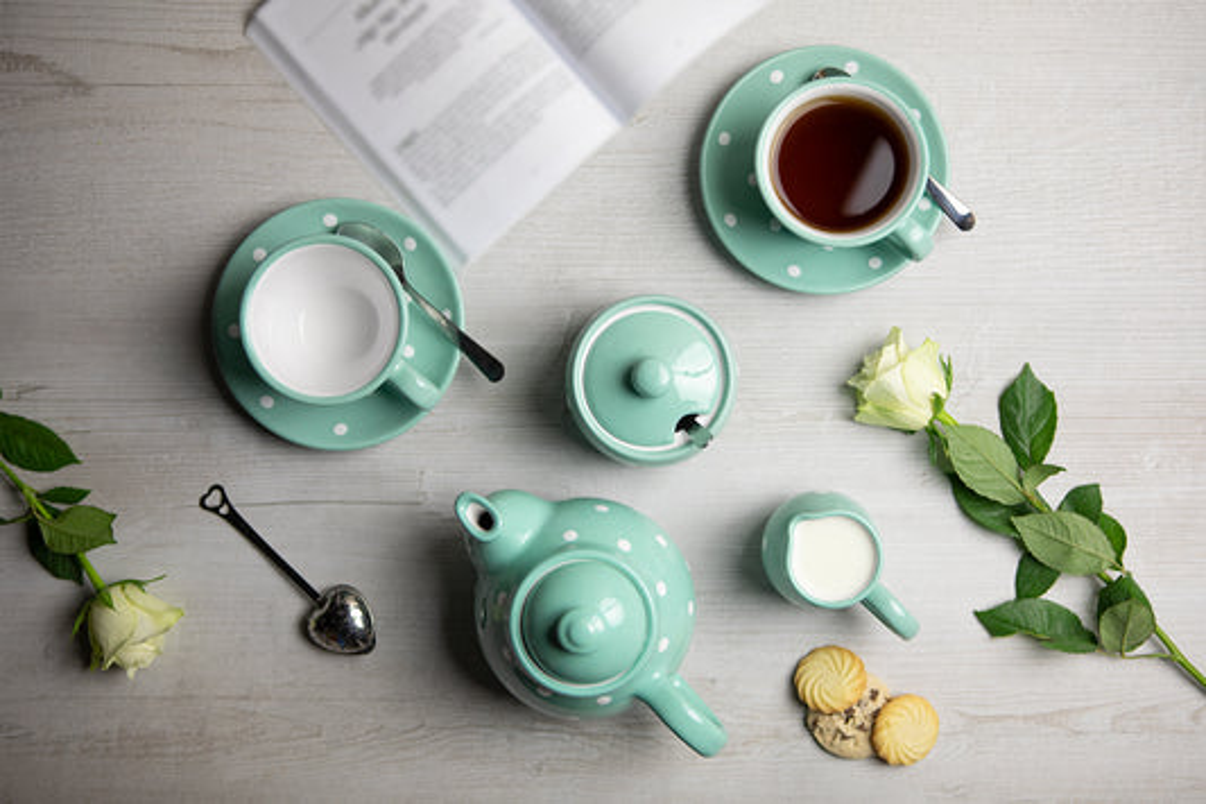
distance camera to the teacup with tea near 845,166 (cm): 78
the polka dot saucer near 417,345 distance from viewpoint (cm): 79
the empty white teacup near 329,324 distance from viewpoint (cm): 78
